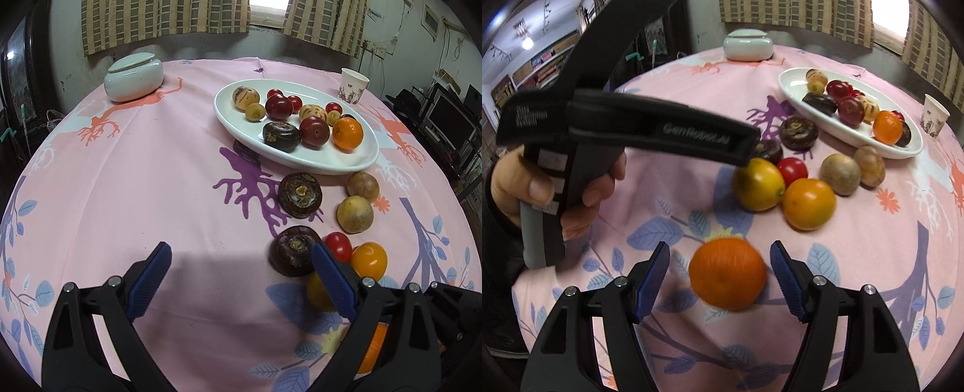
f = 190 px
how about the dark purple flattened fruit located at x=294, y=255, is it farther than 30 cm from the camera
True or false? False
how about the point at x=185, y=183, is it farther than 10 cm from the camera
True or false? True
how about the point at x=103, y=156, is it farther than 10 cm from the camera
True or false? True
